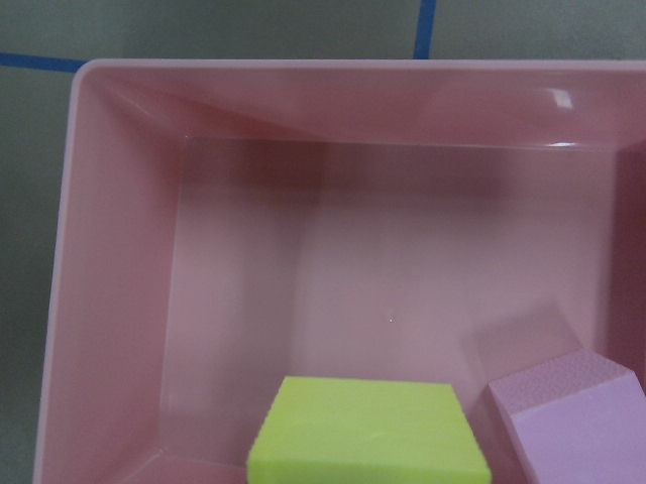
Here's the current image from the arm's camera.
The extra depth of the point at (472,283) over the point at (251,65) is 7.4 cm.
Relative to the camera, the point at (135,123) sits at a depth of 27.3 cm.
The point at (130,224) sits 27.9 cm from the camera.
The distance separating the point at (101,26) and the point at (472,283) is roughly 31.3 cm.
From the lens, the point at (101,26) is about 33.6 cm away.
